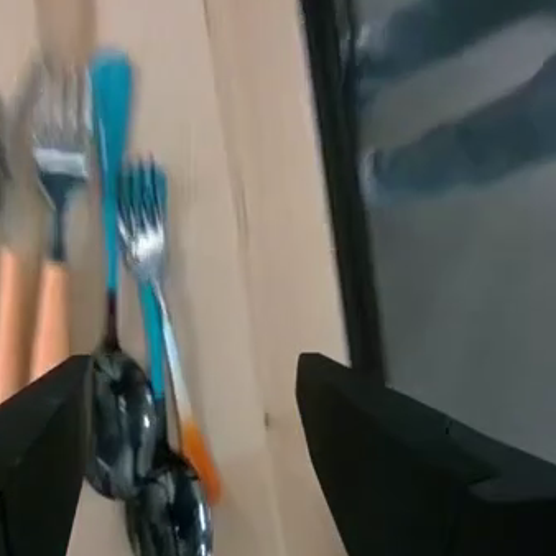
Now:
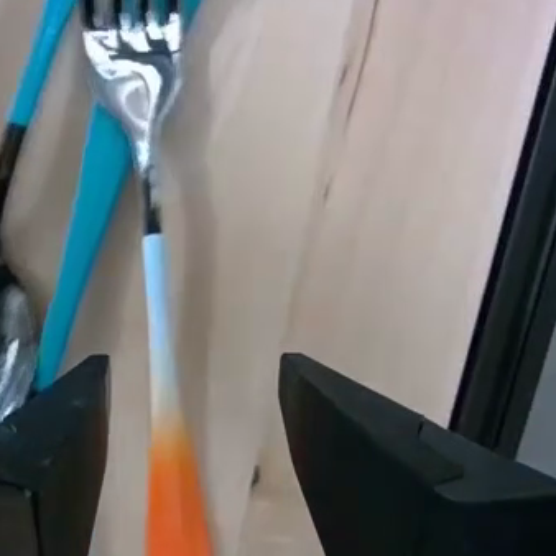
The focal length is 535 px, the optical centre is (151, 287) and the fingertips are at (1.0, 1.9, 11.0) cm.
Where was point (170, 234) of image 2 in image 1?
[174, 321]
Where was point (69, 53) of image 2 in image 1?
[120, 258]
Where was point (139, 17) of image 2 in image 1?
[143, 235]
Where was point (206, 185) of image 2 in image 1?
[186, 291]
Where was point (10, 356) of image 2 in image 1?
[142, 403]
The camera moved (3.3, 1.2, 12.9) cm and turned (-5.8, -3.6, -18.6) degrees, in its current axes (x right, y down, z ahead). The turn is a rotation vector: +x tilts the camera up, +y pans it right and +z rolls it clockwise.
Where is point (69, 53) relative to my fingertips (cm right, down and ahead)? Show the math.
In image 1: (120, 258)
Lens distortion: small
Corrected for the turn = (120, 258) rotated by (5.8, 3.6, 18.6) degrees = (173, 201)
Parallax in y = 201 - 53 = 148 px
Pixels from centre = 201 - 287 = -86 px
Depth = (focal length * move down - pixels from centre * move ahead) / parallax = (535 * 1.2 - (-86) * 12.9) / 148 = (642 - (-1109.4)) / 148 = 1751.4 / 148 = 11.8 cm
Right of the camera = (x - centre x) * depth / focal length = (69 - 151) * 11.8 / 535 = -1.8 cm
Down from the camera = (y - centre y) * depth / focal length = (53 - 287) * 11.8 / 535 = -5.2 cm
From the fingertips = (right, down, depth) - fingertips = (-1.8, -5.2, 11.8) - (1.0, 1.9, 11.0) = (-2.8, -7.1, 0.8) cm
Between the fingers? no
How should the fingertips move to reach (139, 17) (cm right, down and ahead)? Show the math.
In image 1: (143, 235)
Lens distortion: small
Corrected for the turn = (143, 235) rotated by (5.8, 3.6, 18.6) degrees = (202, 186)
Parallax in y = 186 - 17 = 169 px
Pixels from centre = 186 - 287 = -101 px
Depth = (focal length * move down - pixels from centre * move ahead) / parallax = (535 * 1.2 - (-101) * 12.9) / 169 = (642 - (-1302.9)) / 169 = 1944.9 / 169 = 11.5 cm
Right of the camera = (x - centre x) * depth / focal length = (139 - 151) * 11.5 / 535 = -0.3 cm
Down from the camera = (y - centre y) * depth / focal length = (17 - 287) * 11.5 / 535 = -5.8 cm
From the fingertips = (right, down, depth) - fingertips = (-0.3, -5.8, 11.5) - (1.0, 1.9, 11.0) = (-1.3, -7.7, 0.5) cm
Between the fingers? no
